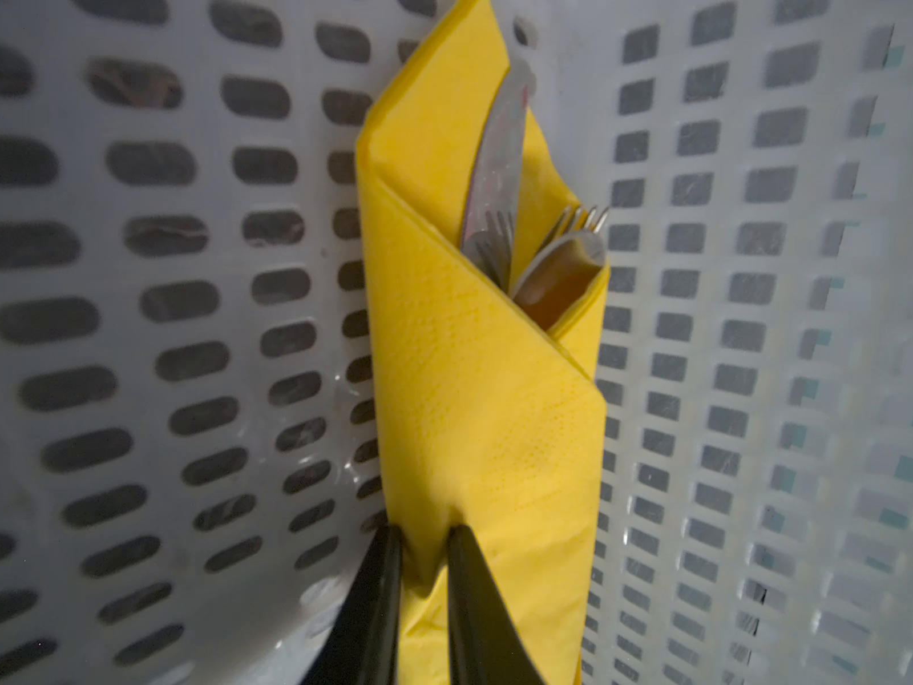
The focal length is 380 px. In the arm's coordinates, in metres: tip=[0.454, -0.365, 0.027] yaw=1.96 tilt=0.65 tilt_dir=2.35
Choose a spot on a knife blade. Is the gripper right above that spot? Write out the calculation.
Knife blade: at (497, 154)
Where the gripper would land: (417, 552)
Offset right in the image ≈ 0.019 m
Offset up in the image ≈ 0.086 m
Image right, in the arm's axes = (cos(yaw), sin(yaw)) = (cos(1.96), sin(1.96)) = (-0.379, 0.925)
Image up, in the arm's axes = (-sin(yaw), cos(yaw)) = (-0.925, -0.379)
Move = offset right × image right + offset up × image up = 0.019 × (-0.379, 0.925) + 0.086 × (-0.925, -0.379) = (-0.087, -0.015) m
Target = tip + move = (0.454, -0.365) + (-0.087, -0.015) = (0.367, -0.380) m
Distance to move = √((-0.087)² + (-0.015)²) = 0.088 m
Lined up (within 0.02 m)? 0.088 ≥ 0.02, so no
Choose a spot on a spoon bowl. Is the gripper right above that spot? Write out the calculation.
Spoon bowl: at (559, 266)
Where the gripper would land: (417, 552)
Offset right in the image ≈ 0.037 m
Offset up in the image ≈ 0.064 m
Image right, in the arm's axes = (cos(yaw), sin(yaw)) = (cos(1.96), sin(1.96)) = (-0.379, 0.925)
Image up, in the arm's axes = (-sin(yaw), cos(yaw)) = (-0.925, -0.379)
Move = offset right × image right + offset up × image up = 0.037 × (-0.379, 0.925) + 0.064 × (-0.925, -0.379) = (-0.073, 0.010) m
Target = tip + move = (0.454, -0.365) + (-0.073, 0.010) = (0.381, -0.355) m
Distance to move = √((-0.073)² + 0.010²) = 0.074 m
Lined up (within 0.02 m)? 0.074 ≥ 0.02, so no
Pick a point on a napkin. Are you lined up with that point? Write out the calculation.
Napkin: at (489, 415)
Where the gripper would land: (417, 552)
Offset right in the image ≈ 0.011 m
Offset up in the image ≈ 0.035 m
Image right, in the arm's axes = (cos(yaw), sin(yaw)) = (cos(1.96), sin(1.96)) = (-0.379, 0.925)
Image up, in the arm's axes = (-sin(yaw), cos(yaw)) = (-0.925, -0.379)
Move = offset right × image right + offset up × image up = 0.011 × (-0.379, 0.925) + 0.035 × (-0.925, -0.379) = (-0.037, -0.003) m
Target = tip + move = (0.454, -0.365) + (-0.037, -0.003) = (0.417, -0.368) m
Distance to move = √((-0.037)² + (-0.003)²) = 0.037 m
Lined up (within 0.02 m)? 0.037 ≥ 0.02, so no
